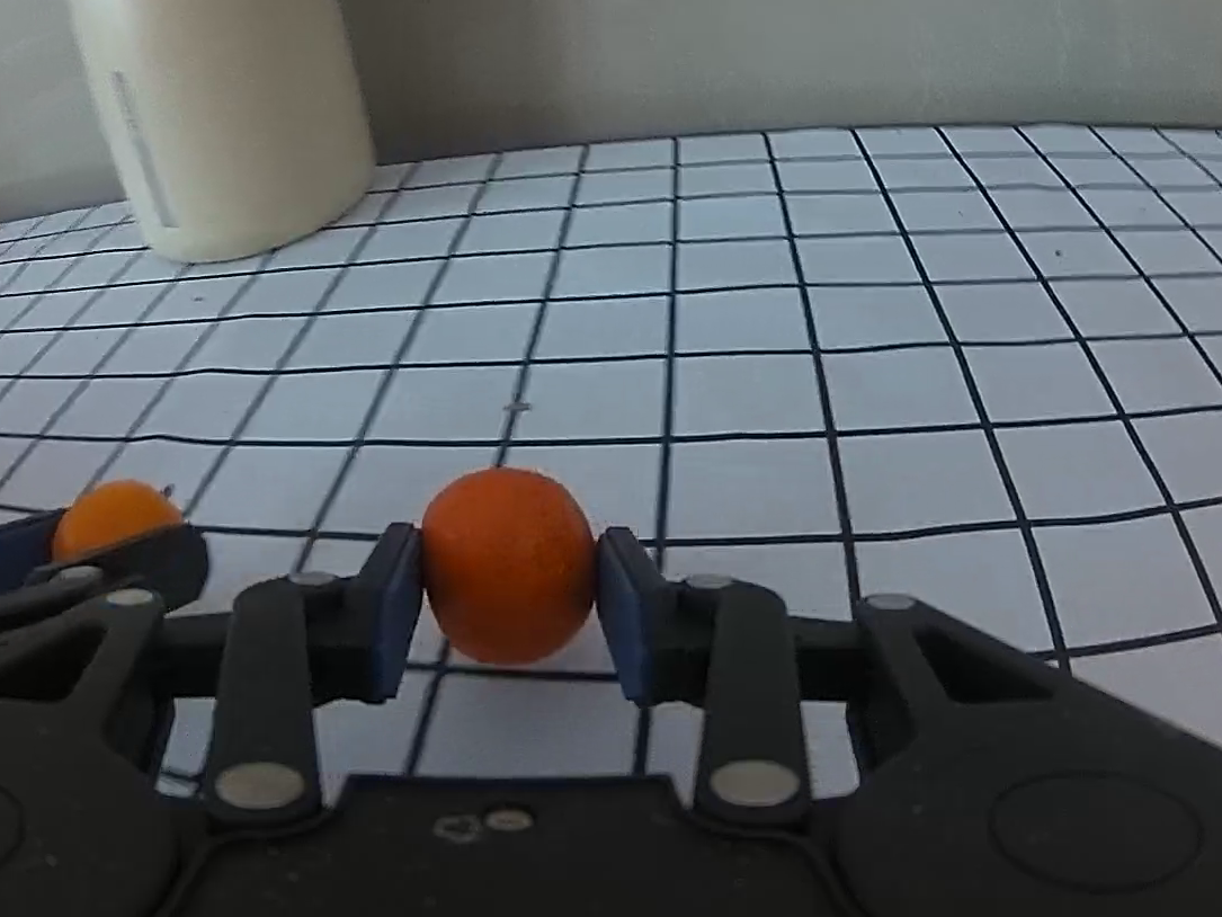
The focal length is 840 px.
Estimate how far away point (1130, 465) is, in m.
0.19
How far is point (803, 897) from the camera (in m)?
0.04
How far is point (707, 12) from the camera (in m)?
0.42
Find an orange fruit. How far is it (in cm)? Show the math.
Position in the image: (508, 545)
Opposite edges: (503, 467), (514, 663)
Size in pixels = √((514 − 503)² + (663 − 467)²) = 196 px
Physical size ≈ 3.4 cm
Distance = focal length × physical size ÷ size in pixels = 840 × 3.4 ÷ 196 = 14.6 cm
